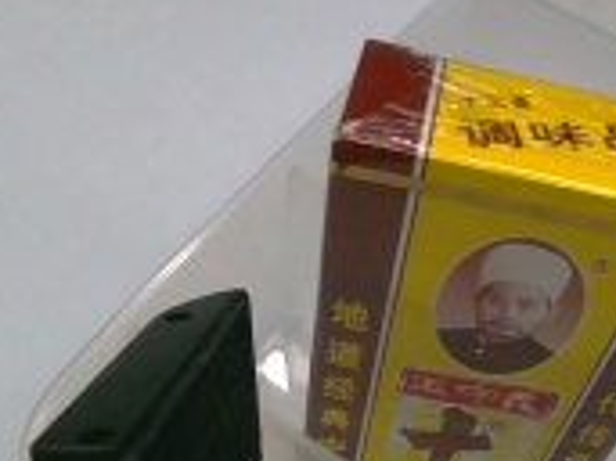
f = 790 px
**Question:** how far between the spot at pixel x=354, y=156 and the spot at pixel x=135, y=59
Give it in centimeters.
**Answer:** Approximately 20.2 cm.

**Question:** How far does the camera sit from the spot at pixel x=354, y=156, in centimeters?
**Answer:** Roughly 10.8 cm.

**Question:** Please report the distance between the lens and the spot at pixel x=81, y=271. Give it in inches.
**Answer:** 9.4 in, roughly.

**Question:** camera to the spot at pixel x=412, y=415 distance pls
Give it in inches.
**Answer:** Roughly 5.7 in.

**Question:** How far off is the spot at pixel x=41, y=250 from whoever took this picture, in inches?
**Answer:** The spot at pixel x=41, y=250 sits about 9.6 in away.

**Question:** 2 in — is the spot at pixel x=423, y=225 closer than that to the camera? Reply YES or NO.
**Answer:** NO

